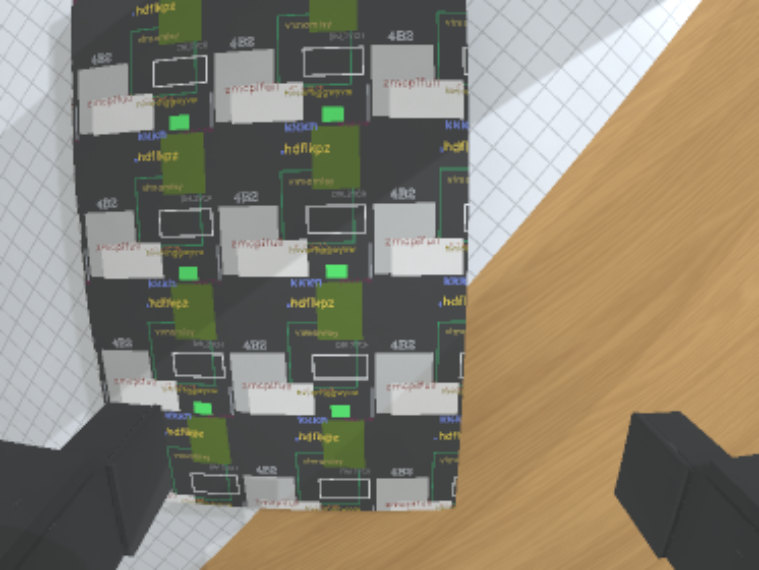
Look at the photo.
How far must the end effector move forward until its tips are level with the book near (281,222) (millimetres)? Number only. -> 108
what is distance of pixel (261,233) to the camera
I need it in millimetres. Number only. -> 220
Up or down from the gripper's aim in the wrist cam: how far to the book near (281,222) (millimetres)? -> 41 up
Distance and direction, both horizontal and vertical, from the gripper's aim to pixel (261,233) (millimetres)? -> 49 left; 37 up
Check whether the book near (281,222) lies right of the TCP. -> No.
